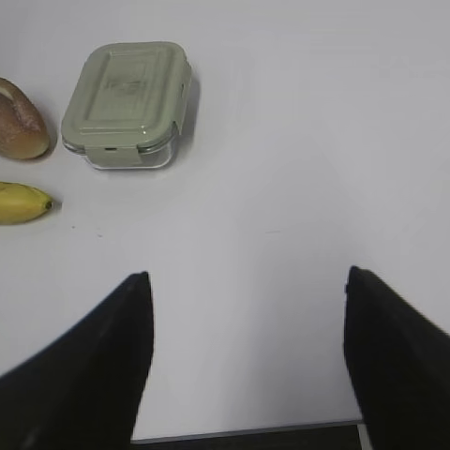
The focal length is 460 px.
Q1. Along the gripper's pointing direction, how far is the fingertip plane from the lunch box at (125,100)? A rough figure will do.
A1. 0.32 meters

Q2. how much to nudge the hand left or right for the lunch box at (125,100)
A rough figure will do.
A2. Left 0.11 meters

